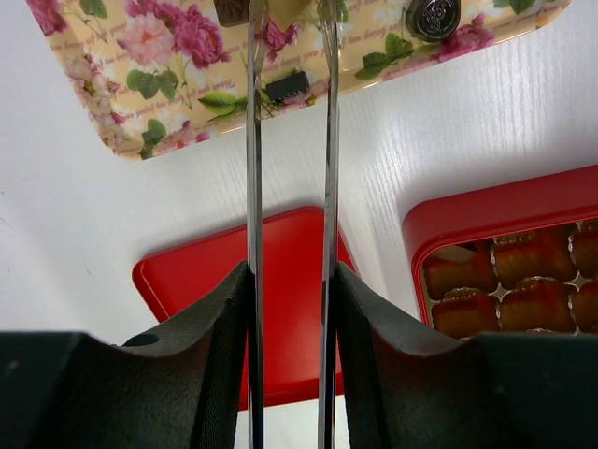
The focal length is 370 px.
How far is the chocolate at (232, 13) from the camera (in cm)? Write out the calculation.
Physical size: about 1.8 cm
Opposite edges: (217, 13), (248, 13)
Size in the image = 248 - 217 = 31 px
Depth = focal length * physical size / size in the image = 370 * 1.8 / 31 = 21.5 cm
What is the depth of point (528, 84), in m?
0.22
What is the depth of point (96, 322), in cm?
36.1
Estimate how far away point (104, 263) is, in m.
0.33
